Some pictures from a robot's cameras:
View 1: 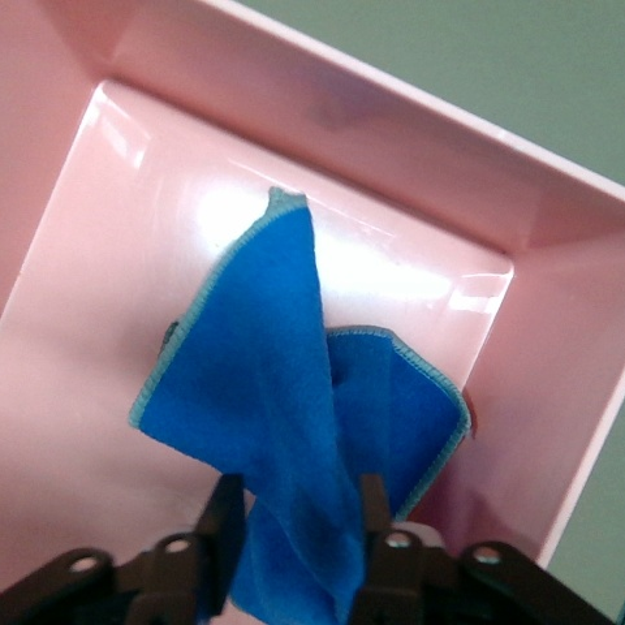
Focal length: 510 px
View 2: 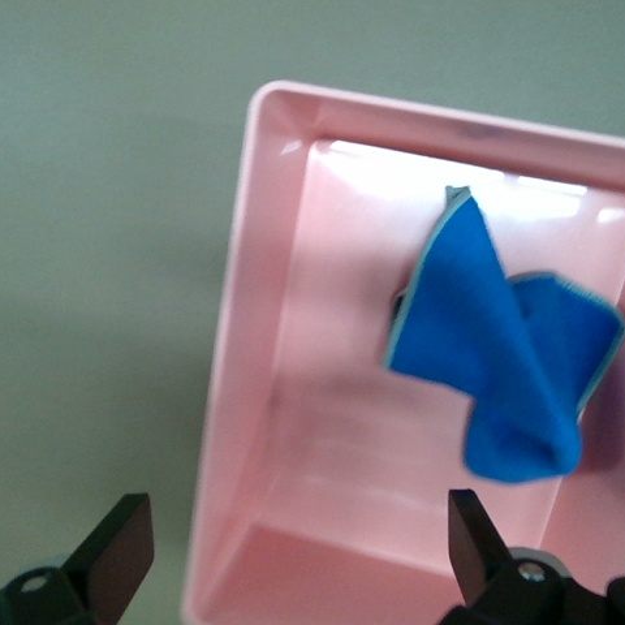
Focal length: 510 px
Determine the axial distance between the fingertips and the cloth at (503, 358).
roughly 12.7 centimetres
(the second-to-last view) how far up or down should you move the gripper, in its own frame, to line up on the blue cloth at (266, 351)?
up 4.3 centimetres
